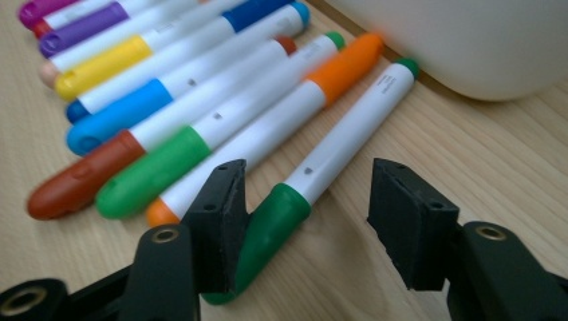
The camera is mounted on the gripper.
Between the spot at (319, 264) and the spot at (162, 88), the nearer to the camera turns out to be the spot at (319, 264).
The green-capped marker at (348, 134) sits 124 millimeters from the camera.
A straight line from the orange-capped marker at (268, 134) to the green-capped marker at (348, 134) would be 34 millimeters long.
